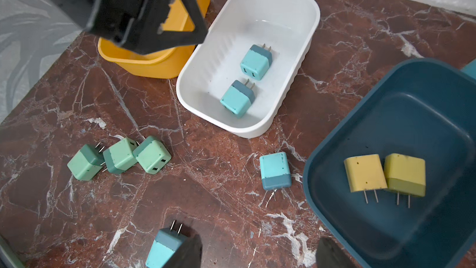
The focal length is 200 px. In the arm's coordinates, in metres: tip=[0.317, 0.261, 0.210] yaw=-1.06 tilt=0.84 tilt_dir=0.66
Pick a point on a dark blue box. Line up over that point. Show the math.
Dark blue box: at (342, 209)
Where the gripper would land: (280, 224)
Offset right in the image ≈ 0.085 m
Offset up in the image ≈ 0.021 m
Image right, in the arm's axes = (cos(yaw), sin(yaw)) = (cos(-1.06), sin(-1.06)) = (0.489, -0.872)
Image up, in the arm's axes = (-sin(yaw), cos(yaw)) = (0.872, 0.489)
Move = offset right × image right + offset up × image up = 0.085 × (0.489, -0.872) + 0.021 × (0.872, 0.489) = (0.060, -0.064) m
Target = tip + move = (0.317, 0.261) + (0.060, -0.064) = (0.377, 0.197) m
Length of the move = √(0.060² + (-0.064)²) = 0.088 m
Lined up already (within 0.02 m)? 0.088 ≥ 0.02, so no
